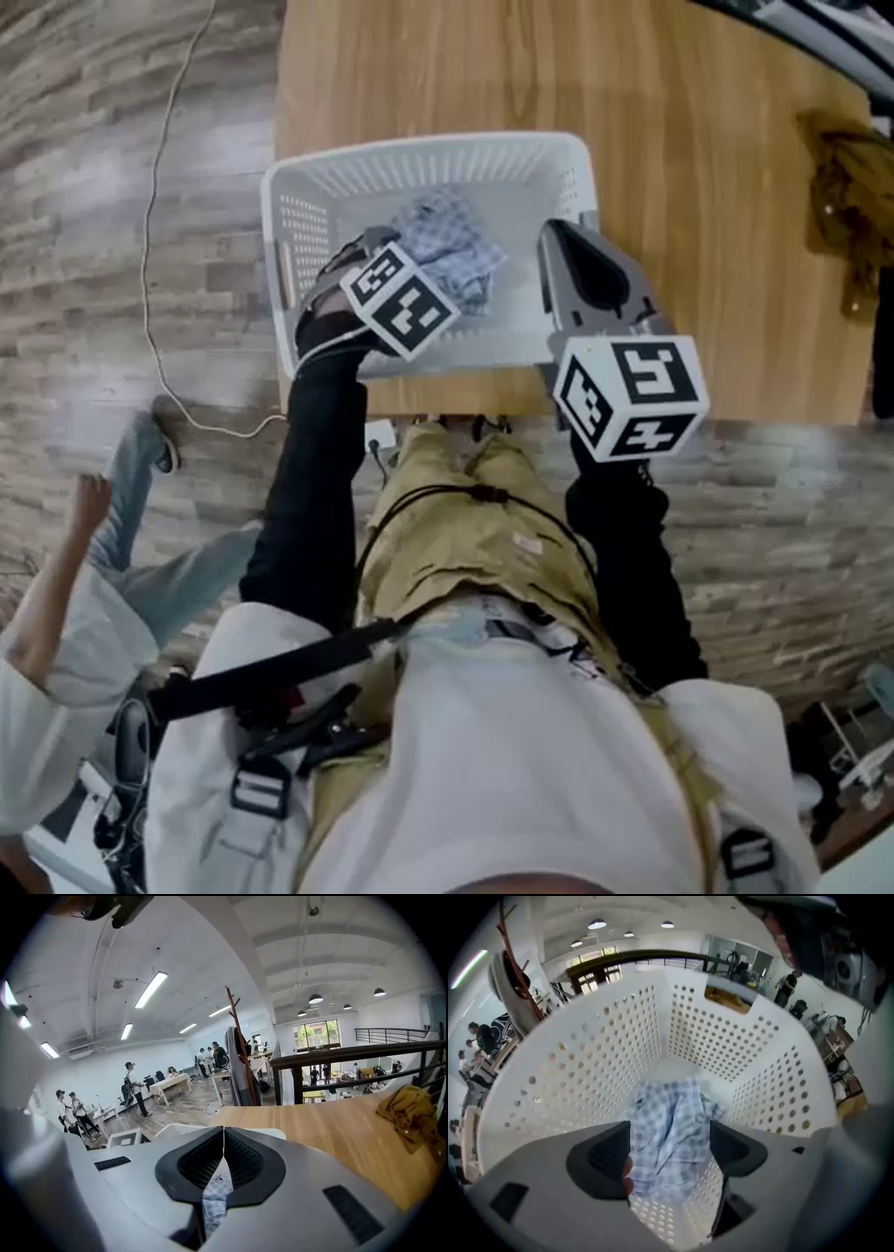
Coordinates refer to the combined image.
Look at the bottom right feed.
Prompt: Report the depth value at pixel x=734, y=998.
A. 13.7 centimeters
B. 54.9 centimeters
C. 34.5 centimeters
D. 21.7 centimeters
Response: B

